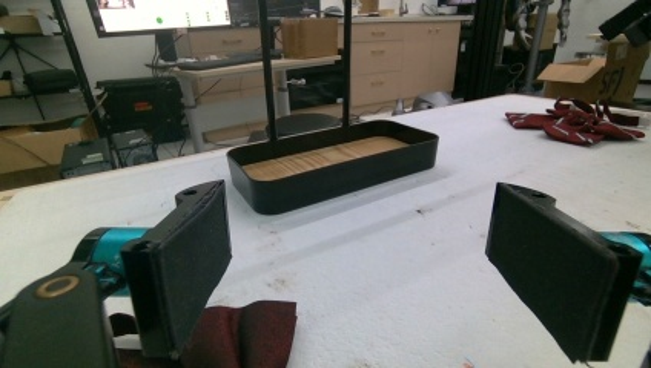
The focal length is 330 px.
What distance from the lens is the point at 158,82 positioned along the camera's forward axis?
89.65 inches

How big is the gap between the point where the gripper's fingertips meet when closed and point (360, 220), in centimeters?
14.5

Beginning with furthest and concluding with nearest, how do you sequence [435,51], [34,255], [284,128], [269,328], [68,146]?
[435,51]
[68,146]
[284,128]
[34,255]
[269,328]

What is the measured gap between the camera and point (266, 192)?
257mm

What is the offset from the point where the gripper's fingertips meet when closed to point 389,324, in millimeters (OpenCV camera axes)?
(21, 63, 51)

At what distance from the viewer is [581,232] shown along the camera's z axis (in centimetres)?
6.6

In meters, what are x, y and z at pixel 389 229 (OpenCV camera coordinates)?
(0.047, 0.034, 0.242)

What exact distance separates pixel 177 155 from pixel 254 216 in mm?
2302

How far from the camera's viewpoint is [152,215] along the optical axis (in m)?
0.273

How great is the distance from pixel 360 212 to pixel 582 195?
19.3 centimetres

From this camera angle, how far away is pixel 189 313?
7.5 cm

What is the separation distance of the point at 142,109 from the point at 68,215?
240.1 cm

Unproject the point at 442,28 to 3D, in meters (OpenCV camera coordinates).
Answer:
(1.102, -1.437, 3.073)

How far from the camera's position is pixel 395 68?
3000mm

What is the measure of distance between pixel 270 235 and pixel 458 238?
0.430 feet

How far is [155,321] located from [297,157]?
0.292m

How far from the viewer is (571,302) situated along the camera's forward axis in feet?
0.218

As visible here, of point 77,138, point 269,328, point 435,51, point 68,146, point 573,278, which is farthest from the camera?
point 435,51

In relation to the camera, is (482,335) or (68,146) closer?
(482,335)

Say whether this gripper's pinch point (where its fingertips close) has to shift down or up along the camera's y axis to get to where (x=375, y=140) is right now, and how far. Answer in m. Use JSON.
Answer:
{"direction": "up", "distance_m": 0.057}

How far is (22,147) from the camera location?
1853 mm

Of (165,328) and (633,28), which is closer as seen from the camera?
(165,328)

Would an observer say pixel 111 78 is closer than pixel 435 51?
Yes

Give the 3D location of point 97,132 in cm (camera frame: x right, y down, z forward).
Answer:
(-158.0, -35.0, 229.8)

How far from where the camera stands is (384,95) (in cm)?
306.0

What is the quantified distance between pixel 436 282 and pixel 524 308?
44mm

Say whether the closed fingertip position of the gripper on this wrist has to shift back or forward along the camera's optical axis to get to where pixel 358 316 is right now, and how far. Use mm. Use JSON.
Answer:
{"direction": "forward", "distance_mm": 56}
